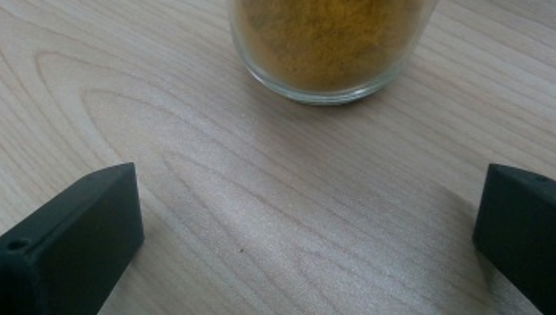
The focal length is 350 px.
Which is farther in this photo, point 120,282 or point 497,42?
point 497,42

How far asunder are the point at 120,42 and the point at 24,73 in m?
0.03

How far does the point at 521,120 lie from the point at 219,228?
91 millimetres

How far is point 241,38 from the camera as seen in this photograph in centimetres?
8.9

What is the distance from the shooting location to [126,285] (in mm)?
80

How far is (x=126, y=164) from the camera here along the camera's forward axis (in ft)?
0.23

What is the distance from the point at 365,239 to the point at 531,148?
55 mm

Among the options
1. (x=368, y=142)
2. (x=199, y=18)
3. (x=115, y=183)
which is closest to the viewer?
(x=115, y=183)

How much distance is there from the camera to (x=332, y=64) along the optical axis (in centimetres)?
8.2

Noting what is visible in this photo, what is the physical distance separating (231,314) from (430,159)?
65 mm

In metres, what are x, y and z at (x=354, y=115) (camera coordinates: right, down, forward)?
(0.022, -0.012, 0.101)

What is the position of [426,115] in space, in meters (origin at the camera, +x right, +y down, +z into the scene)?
(0.043, -0.012, 0.101)

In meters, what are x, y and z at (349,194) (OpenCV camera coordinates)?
(0.019, 0.010, 0.091)

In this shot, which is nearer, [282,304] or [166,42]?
[282,304]

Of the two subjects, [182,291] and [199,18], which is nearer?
[182,291]

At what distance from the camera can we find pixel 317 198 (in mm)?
90

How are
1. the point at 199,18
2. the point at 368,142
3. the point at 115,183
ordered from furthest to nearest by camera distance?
the point at 199,18 > the point at 368,142 > the point at 115,183

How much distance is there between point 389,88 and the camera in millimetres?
105

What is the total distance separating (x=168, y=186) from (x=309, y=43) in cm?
5.1

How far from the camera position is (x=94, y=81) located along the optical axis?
10.6 centimetres

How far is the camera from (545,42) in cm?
11.3

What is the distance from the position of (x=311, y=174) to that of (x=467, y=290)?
0.05 meters

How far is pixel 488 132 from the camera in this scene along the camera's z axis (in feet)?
0.32
